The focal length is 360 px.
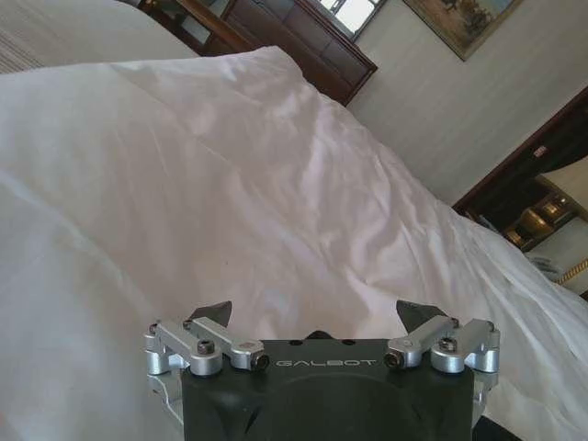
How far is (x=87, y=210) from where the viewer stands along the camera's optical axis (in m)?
0.181

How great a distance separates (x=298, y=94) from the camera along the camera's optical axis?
0.993 meters

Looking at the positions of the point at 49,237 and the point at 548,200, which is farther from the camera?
the point at 548,200

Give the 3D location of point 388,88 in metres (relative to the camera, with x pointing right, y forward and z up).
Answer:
(0.832, 3.230, 1.226)

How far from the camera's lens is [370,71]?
273.9 centimetres

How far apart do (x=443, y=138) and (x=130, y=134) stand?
11.664ft

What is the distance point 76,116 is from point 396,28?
3.358 meters

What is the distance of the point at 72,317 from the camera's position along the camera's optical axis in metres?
0.147

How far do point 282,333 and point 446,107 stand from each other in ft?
11.499

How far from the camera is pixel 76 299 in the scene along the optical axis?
15.3 cm

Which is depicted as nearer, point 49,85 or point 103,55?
point 49,85

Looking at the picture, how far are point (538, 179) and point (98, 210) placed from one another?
8.923ft

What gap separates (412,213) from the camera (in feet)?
2.792

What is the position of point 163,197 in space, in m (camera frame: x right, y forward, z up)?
(-0.087, 0.240, 0.019)

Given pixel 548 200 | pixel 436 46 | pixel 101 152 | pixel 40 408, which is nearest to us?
pixel 40 408

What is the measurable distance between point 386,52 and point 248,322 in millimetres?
3362

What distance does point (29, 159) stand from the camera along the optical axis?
17.2 centimetres

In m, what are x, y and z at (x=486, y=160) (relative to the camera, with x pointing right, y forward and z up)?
(1.827, 3.437, 0.623)

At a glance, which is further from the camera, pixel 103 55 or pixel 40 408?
pixel 103 55

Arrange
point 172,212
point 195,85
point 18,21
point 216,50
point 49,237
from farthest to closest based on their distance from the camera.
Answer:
point 216,50 → point 18,21 → point 195,85 → point 172,212 → point 49,237

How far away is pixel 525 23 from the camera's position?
2.926 metres

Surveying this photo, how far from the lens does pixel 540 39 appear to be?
2.966m

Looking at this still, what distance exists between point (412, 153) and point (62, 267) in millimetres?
3604
